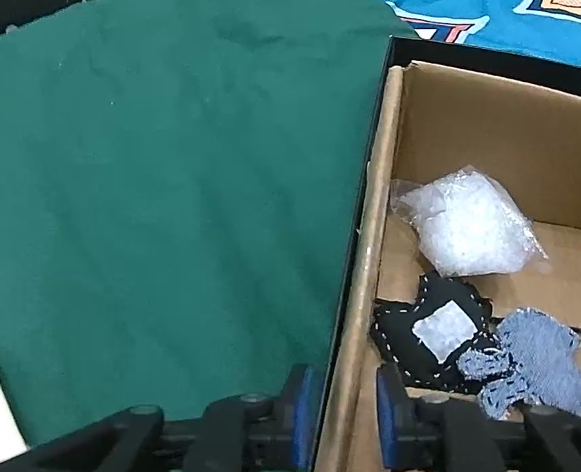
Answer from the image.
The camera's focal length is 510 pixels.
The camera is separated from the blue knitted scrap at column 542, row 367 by 19.8 cm.
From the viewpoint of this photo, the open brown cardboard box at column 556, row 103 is 20.4 cm away.
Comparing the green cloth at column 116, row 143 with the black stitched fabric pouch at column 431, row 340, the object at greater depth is the green cloth.
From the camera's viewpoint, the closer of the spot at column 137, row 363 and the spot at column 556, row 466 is the spot at column 556, row 466.
